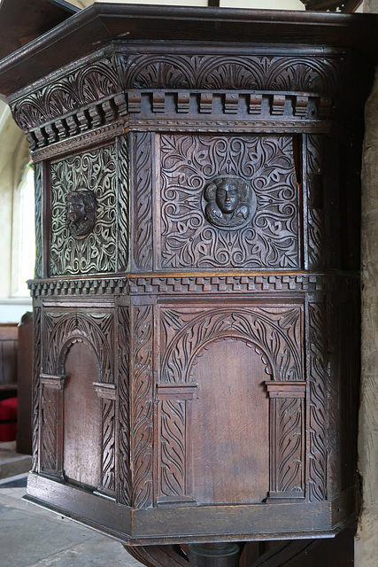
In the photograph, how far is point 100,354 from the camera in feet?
5.66

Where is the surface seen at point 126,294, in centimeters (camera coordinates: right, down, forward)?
(-18, 3, 162)

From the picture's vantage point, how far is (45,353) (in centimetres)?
192

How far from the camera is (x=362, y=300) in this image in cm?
181

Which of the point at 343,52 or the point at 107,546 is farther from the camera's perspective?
the point at 107,546

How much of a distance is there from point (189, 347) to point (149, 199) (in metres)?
0.45

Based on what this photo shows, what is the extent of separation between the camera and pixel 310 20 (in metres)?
1.50

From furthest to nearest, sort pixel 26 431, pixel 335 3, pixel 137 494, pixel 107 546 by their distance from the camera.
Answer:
pixel 26 431
pixel 107 546
pixel 335 3
pixel 137 494

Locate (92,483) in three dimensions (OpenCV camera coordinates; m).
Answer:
(-0.30, 0.63, 1.75)

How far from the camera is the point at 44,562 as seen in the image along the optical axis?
10.5 feet

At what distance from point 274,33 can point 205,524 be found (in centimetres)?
140

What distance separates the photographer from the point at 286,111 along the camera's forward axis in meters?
1.66

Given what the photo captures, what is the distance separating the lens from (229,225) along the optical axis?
166 cm

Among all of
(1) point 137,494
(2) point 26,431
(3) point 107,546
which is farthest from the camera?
(2) point 26,431

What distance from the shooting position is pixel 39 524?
3.82m

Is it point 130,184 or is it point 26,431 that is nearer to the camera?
point 130,184

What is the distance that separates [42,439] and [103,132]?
41.6 inches

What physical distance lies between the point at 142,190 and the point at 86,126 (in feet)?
1.11

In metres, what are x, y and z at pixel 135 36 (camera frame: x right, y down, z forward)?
(-0.15, -0.69, 1.55)

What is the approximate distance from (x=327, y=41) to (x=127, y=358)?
108 centimetres

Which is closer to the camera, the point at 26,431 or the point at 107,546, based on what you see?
the point at 107,546

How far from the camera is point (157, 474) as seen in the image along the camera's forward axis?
5.26 ft

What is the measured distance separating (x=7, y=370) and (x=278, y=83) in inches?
208
